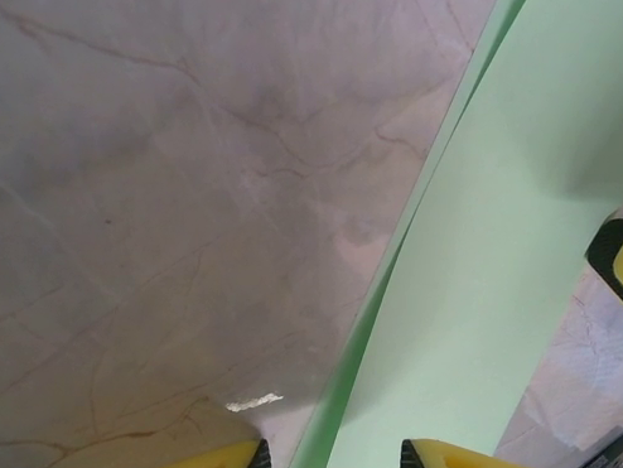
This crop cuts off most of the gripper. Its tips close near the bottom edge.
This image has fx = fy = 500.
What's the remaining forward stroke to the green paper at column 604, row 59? Approx. 4.6cm
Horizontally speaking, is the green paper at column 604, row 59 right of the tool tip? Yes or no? Yes
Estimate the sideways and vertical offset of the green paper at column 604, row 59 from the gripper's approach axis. 5.8cm right; 6.8cm up
